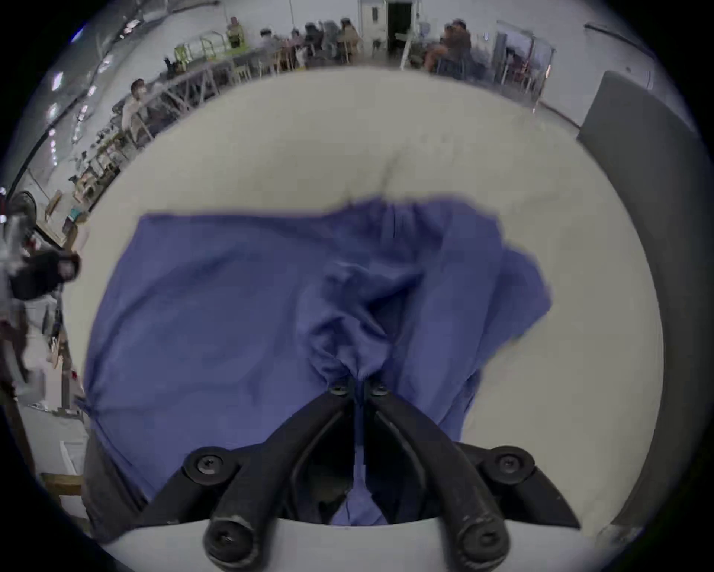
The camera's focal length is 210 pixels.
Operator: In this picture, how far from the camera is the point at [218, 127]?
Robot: 13.9 inches.
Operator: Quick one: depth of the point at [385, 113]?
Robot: 12.9 inches.
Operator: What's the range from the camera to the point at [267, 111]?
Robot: 13.6 inches.
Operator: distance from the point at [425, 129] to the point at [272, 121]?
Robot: 12.5 inches.
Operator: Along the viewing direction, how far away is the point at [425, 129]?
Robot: 13.0 inches.
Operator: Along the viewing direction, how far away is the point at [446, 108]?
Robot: 13.2 inches.
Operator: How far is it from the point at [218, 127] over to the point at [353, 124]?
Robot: 13.8 inches.
